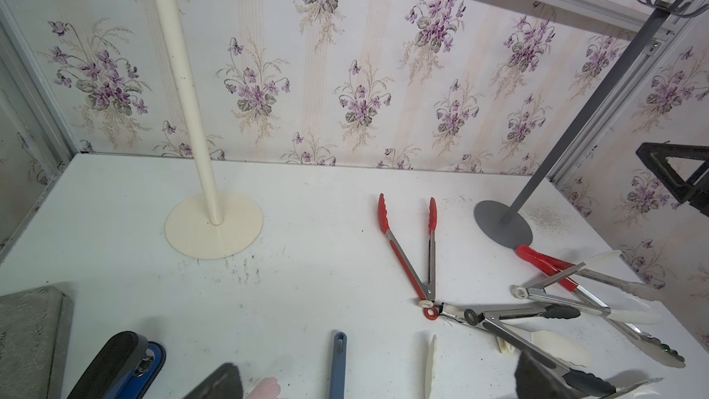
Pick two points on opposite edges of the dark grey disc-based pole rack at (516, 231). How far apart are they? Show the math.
True span ~ 42.7 cm
Opposite edges: (489, 237), (666, 2)
Apparent span = sqrt((666 - 489)**2 + (237 - 2)**2) = 294 px
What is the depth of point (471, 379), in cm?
39.3
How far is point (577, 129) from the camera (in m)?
0.328
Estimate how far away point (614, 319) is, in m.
0.530
